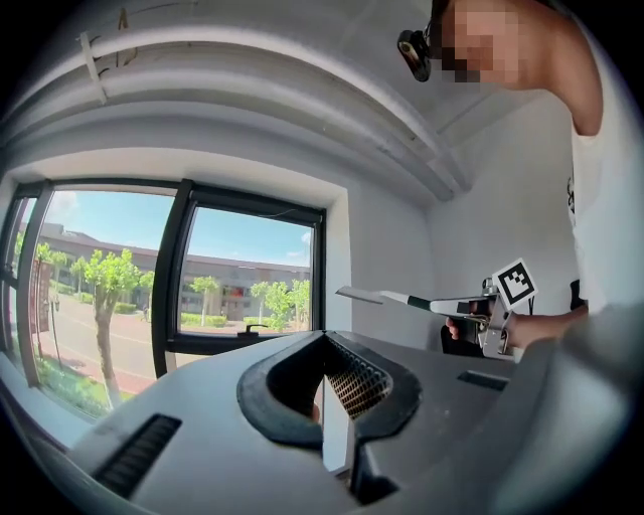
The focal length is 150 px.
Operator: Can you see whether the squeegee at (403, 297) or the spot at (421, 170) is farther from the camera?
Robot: The more distant is the spot at (421, 170).
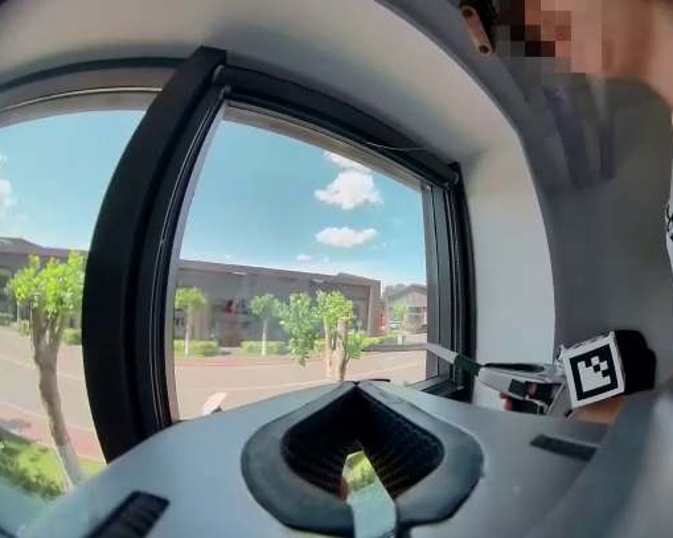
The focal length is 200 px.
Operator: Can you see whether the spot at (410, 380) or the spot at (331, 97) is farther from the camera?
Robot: The more distant is the spot at (410, 380).
